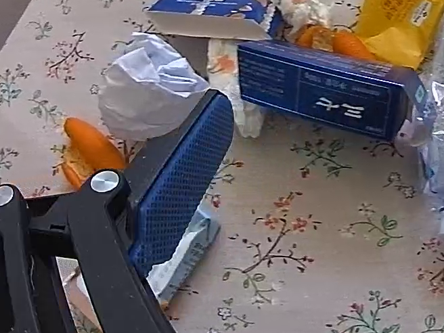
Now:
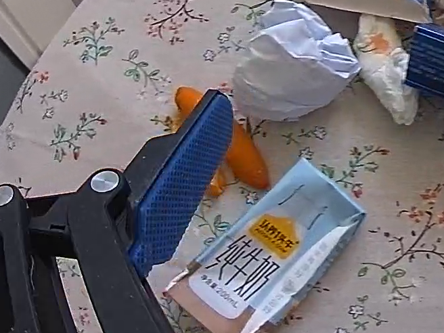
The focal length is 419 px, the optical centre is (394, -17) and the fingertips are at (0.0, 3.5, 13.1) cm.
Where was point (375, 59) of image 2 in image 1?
[222, 78]
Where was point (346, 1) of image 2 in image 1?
[194, 28]
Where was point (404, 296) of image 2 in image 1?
[266, 300]
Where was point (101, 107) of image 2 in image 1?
[14, 142]
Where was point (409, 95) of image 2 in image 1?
[253, 109]
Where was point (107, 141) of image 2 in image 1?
[20, 170]
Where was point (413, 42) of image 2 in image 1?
[238, 59]
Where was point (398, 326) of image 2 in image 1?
[264, 328]
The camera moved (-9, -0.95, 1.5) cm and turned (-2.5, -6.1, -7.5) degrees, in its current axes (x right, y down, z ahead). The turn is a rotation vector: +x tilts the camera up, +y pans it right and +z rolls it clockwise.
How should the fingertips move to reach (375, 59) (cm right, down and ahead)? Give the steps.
Match in image 1: (222, 78)
Lens distortion: too large to triangulate
Depth ≈ 28.1 cm
Right of the camera = (x - centre x) * depth / focal length = (375 - 394) * 28.1 / 419 = -1.3 cm
Down from the camera = (y - centre y) * depth / focal length = (59 - (-17)) * 28.1 / 419 = 5.1 cm
From the fingertips = (right, down, depth) - fingertips = (-1.3, 5.1, 28.1) - (0.0, 3.5, 13.1) = (-1.3, 1.6, 15.0) cm
Between the fingers? no
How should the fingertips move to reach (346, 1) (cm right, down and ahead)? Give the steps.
Match in image 1: (194, 28)
Lens distortion: too large to triangulate
Depth ≈ 29.5 cm
Right of the camera = (x - centre x) * depth / focal length = (346 - 394) * 29.5 / 419 = -3.4 cm
Down from the camera = (y - centre y) * depth / focal length = (1 - (-17)) * 29.5 / 419 = 1.3 cm
From the fingertips = (right, down, depth) - fingertips = (-3.4, 1.3, 29.5) - (0.0, 3.5, 13.1) = (-3.4, -2.2, 16.4) cm
Between the fingers? no
